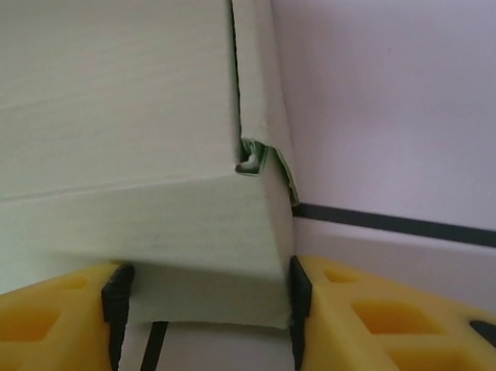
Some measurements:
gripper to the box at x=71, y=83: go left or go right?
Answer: left
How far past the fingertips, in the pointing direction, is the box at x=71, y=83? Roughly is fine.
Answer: 3cm
